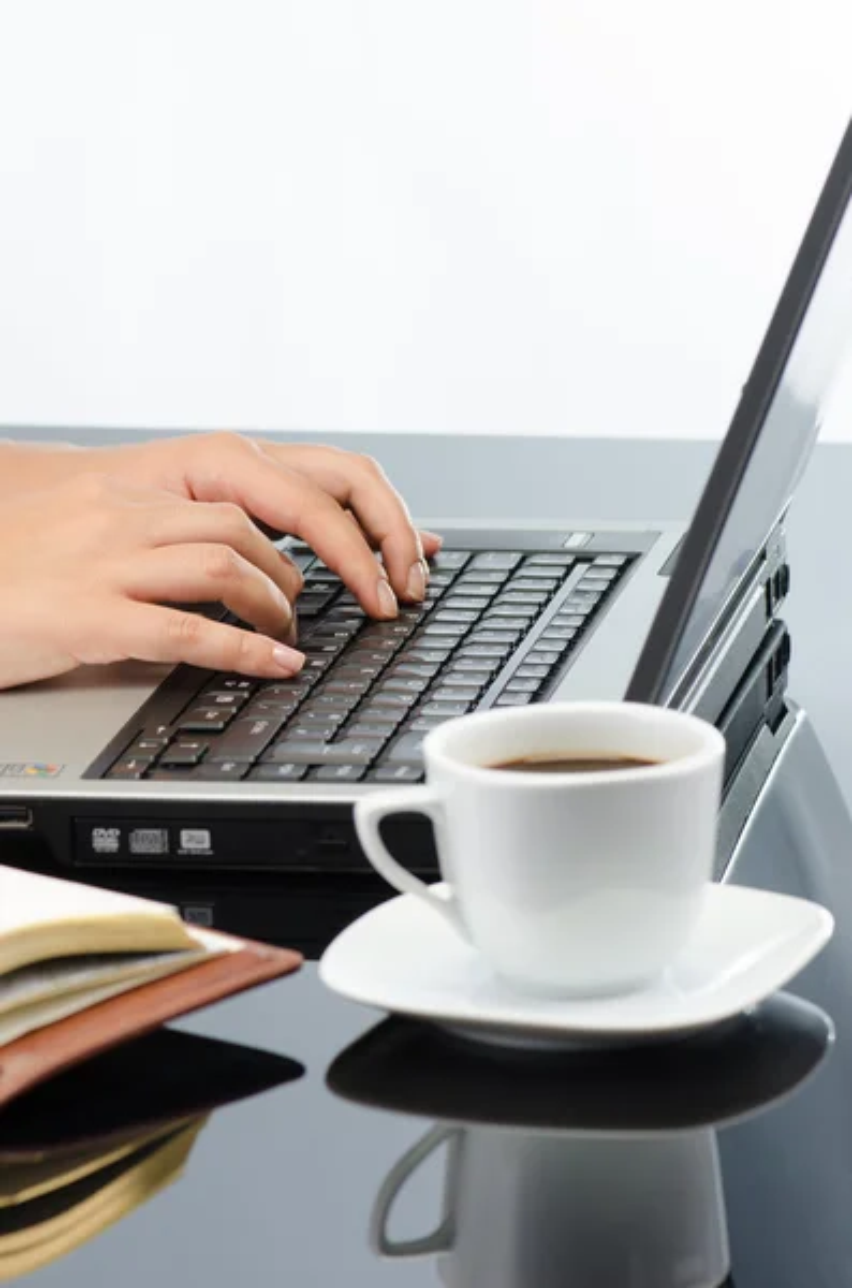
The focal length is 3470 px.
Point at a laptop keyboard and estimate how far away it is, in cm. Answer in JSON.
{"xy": [383, 675], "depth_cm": 138.4}
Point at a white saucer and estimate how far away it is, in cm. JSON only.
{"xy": [501, 1014], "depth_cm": 102.2}
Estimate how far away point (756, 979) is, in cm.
103.2
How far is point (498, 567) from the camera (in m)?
1.602
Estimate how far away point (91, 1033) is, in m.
1.013
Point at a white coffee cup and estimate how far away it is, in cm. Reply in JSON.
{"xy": [565, 840], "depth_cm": 102.3}
